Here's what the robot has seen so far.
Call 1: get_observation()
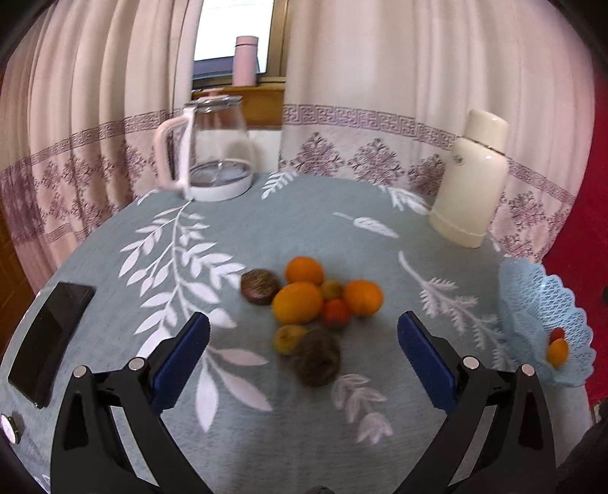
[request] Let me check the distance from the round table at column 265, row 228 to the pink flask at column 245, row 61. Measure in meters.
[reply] My estimate is 0.491m.
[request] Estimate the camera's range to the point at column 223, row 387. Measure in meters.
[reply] 0.149m, roughly.
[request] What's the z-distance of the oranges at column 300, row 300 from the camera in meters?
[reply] Maybe 0.197m.
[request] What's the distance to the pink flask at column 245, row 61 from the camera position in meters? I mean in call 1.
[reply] Its depth is about 0.457m.
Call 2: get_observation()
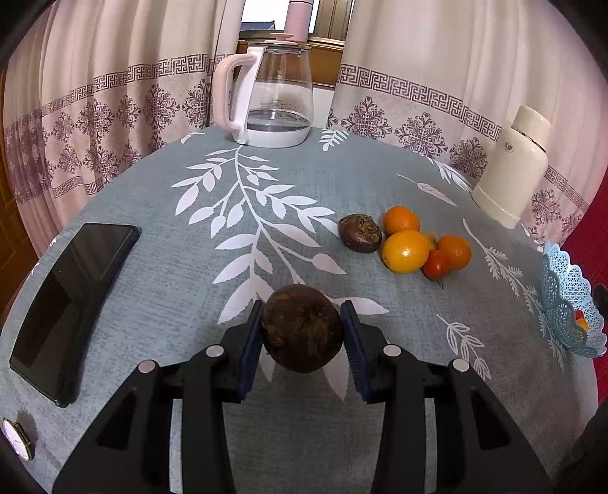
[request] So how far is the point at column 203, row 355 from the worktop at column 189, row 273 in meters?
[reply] It comes to 0.099m.
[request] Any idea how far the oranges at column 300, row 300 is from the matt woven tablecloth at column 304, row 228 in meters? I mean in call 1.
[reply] Close to 0.163m.
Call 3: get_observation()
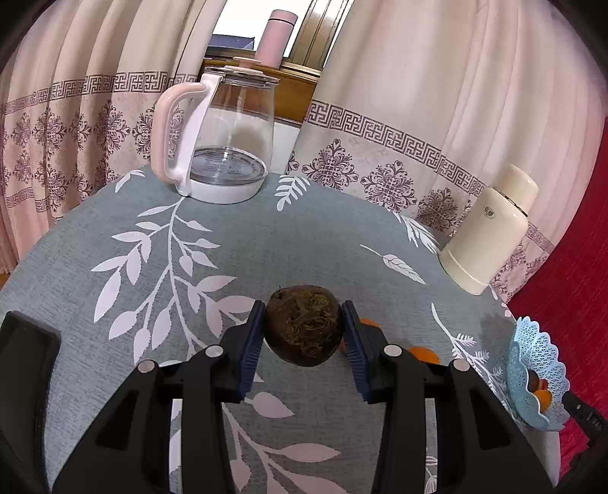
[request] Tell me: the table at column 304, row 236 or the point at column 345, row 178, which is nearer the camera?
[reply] Looks like the table at column 304, row 236.
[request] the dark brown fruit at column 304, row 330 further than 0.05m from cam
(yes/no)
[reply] Yes.
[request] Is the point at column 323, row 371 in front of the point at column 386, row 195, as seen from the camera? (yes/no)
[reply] Yes.
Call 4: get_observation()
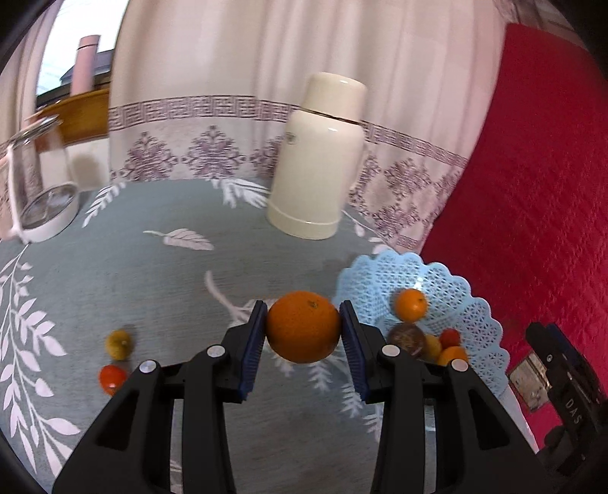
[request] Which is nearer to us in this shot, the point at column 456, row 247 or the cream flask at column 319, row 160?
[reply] That would be the cream flask at column 319, row 160.
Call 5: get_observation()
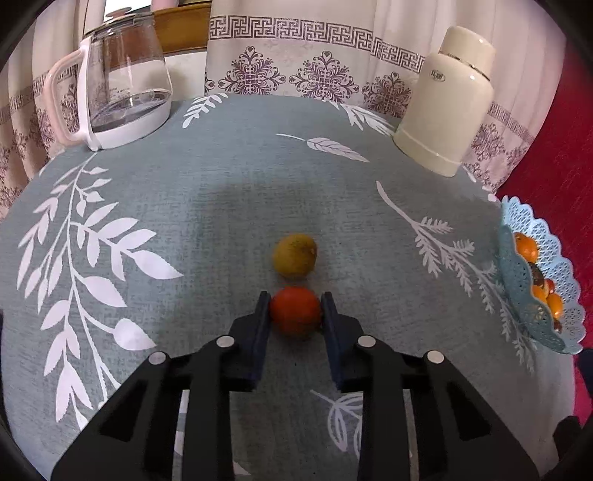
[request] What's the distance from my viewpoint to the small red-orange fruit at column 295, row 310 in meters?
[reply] Around 0.106m.
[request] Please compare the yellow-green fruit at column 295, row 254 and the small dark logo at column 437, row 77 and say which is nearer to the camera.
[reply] The yellow-green fruit, I think.
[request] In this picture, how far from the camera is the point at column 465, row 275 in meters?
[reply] The point at column 465, row 275 sits about 0.163m away.
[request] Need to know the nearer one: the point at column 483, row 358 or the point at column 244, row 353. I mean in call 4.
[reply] Going with the point at column 244, row 353.
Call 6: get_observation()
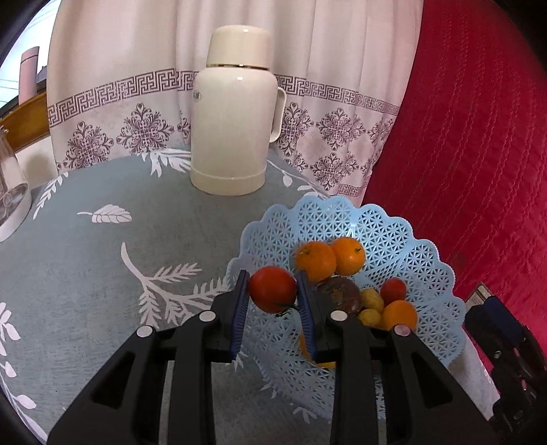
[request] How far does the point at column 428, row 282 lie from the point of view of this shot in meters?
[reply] That's 0.172m.
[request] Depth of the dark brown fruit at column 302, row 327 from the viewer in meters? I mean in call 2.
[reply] 0.097m or so.
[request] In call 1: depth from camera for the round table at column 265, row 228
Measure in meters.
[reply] The depth is 0.334m.
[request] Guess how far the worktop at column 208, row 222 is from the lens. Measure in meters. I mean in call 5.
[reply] Around 0.159m.
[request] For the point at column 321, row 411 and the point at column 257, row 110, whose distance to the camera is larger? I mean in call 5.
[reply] the point at column 257, row 110
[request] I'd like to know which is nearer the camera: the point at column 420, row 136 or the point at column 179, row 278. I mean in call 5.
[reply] The point at column 179, row 278 sits closer.
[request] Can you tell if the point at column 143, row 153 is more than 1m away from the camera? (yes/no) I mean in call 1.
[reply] No.
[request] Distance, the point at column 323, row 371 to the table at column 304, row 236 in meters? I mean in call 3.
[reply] Close to 0.182m.
